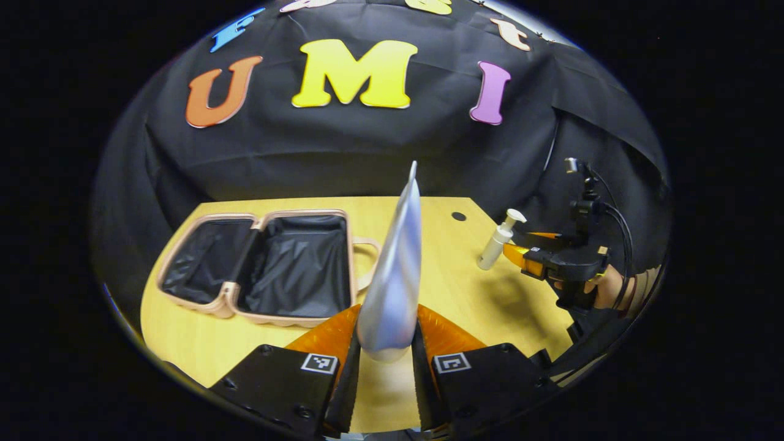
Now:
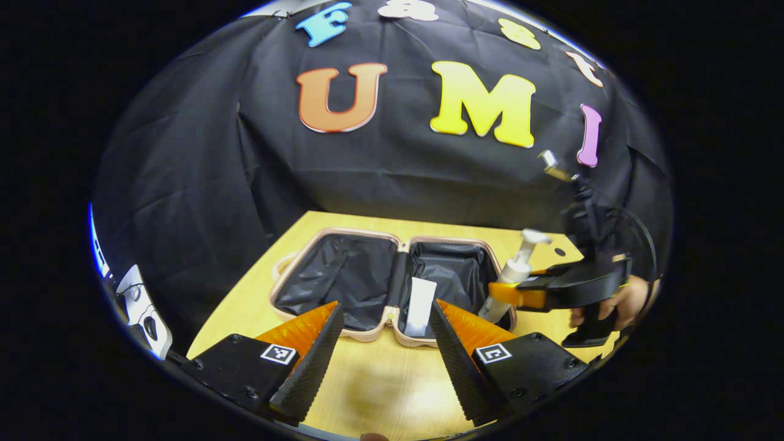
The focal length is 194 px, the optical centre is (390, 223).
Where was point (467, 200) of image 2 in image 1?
[337, 171]
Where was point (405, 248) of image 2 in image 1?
[258, 226]
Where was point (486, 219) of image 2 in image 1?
[364, 189]
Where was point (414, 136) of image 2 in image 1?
[278, 115]
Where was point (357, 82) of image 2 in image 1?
[233, 77]
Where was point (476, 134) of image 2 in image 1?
[340, 103]
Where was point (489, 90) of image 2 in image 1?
[357, 59]
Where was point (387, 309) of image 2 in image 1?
[225, 284]
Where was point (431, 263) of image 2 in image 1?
[292, 237]
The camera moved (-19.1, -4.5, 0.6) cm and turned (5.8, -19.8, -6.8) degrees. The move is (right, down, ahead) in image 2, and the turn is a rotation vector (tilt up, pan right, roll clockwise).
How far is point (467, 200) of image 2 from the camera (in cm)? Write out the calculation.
Match in image 1: (337, 171)
Lens distortion: too large to triangulate
Depth ≈ 59.2 cm
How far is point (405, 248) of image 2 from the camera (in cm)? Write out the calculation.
Match in image 1: (258, 226)
Lens distortion: too large to triangulate
Depth ≈ 44.2 cm
